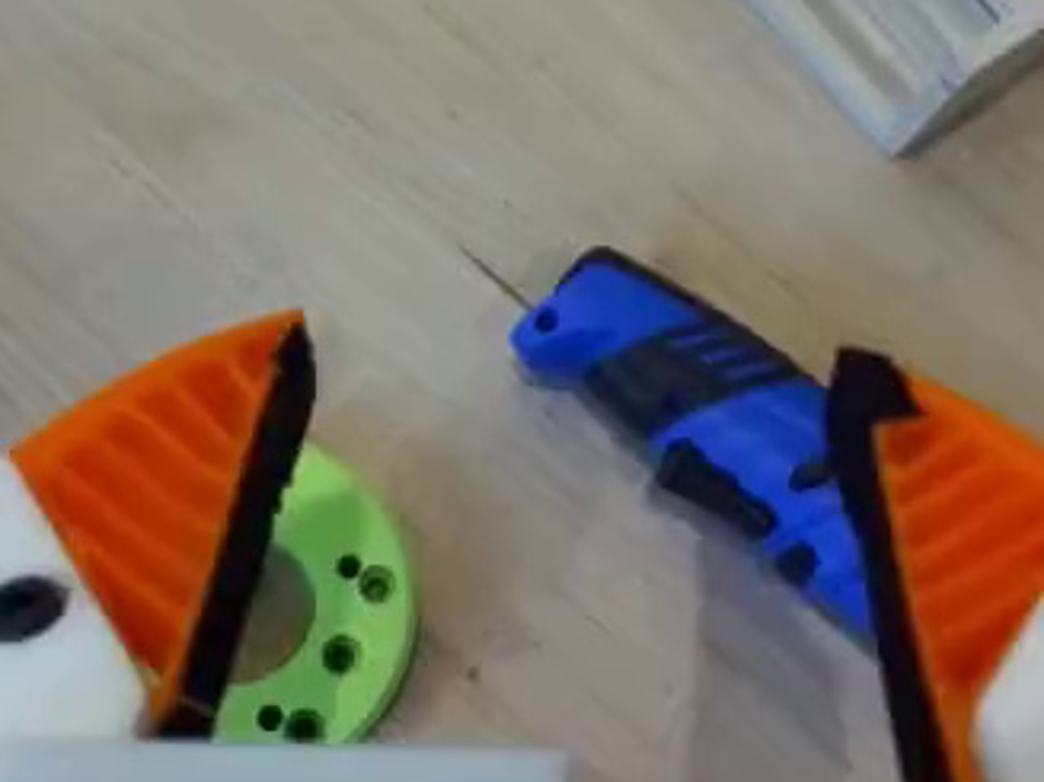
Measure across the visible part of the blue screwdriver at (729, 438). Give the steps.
Actual span ≈ 4.9 cm
Endpoints: (681, 500), (790, 362)
Span in pixels = √((790 - 681)² + (500 - 362)²) = 176 px
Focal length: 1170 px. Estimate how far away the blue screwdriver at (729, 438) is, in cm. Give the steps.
Depth = focal length × actual span / span in pixels = 1170 × 4.9 / 176 = 32.6 cm
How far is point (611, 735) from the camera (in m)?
0.32
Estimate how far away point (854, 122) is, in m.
0.41
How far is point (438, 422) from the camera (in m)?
0.34
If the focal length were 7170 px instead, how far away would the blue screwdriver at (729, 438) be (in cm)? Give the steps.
Depth = focal length × actual span / span in pixels = 7170 × 4.9 / 176 = 199.6 cm
